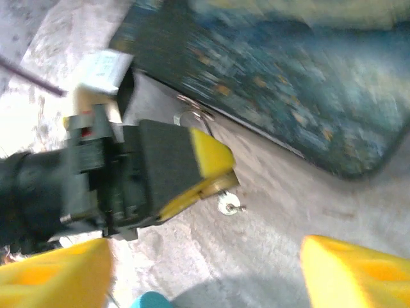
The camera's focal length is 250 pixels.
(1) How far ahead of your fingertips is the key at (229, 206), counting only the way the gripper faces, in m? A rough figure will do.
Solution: 0.12
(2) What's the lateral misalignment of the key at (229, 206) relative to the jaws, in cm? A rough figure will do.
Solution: right 2
